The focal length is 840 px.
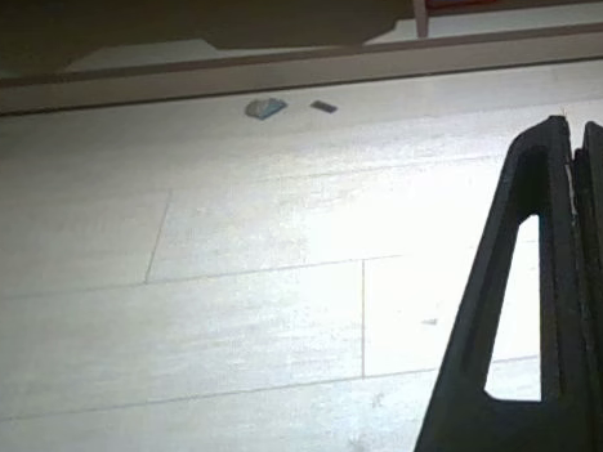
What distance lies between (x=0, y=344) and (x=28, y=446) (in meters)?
0.171

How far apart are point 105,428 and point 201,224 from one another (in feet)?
1.086

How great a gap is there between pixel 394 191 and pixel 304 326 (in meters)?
0.267

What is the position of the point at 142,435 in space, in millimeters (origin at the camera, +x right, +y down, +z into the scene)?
(-162, 224, 969)

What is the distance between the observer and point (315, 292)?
1.079 m

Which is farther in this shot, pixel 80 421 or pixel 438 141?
pixel 438 141

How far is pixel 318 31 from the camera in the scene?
1.442 metres

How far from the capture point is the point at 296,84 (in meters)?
1.442

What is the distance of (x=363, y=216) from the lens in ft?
3.854

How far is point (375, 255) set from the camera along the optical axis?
3.647 ft

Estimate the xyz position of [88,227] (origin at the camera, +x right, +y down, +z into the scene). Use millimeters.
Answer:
(-285, 0, 1262)

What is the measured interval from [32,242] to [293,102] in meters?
0.444

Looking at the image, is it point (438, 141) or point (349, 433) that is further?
point (438, 141)

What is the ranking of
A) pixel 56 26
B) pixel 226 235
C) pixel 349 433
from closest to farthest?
pixel 349 433, pixel 226 235, pixel 56 26

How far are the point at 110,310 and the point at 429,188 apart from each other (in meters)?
0.446

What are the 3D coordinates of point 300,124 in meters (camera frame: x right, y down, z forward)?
(0.004, -0.163, 1.373)

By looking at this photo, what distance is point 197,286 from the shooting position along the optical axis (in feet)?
3.701

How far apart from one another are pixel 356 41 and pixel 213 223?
0.407 m

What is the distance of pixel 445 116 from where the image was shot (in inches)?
51.99

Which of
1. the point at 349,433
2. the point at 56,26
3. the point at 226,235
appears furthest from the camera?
the point at 56,26

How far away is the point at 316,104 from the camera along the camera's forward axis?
1405 millimetres

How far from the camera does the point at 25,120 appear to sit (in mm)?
1507
